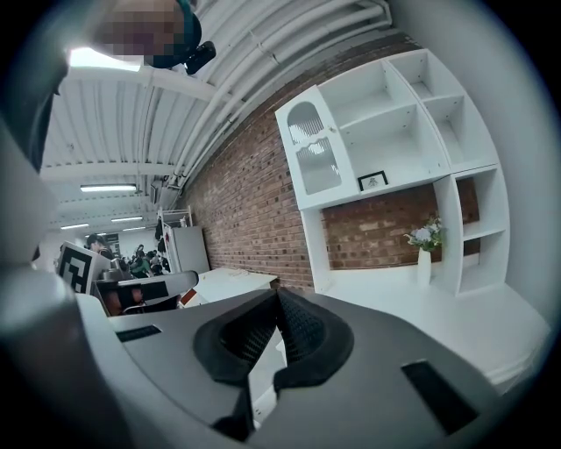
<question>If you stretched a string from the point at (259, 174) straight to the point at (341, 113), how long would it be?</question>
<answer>84.9 centimeters</answer>
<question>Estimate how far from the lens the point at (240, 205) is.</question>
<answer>144.7 centimeters</answer>
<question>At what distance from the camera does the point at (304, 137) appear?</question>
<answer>59.9 centimeters</answer>
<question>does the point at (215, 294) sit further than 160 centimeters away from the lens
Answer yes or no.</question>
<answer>no</answer>
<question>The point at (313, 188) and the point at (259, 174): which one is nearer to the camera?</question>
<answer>the point at (313, 188)</answer>
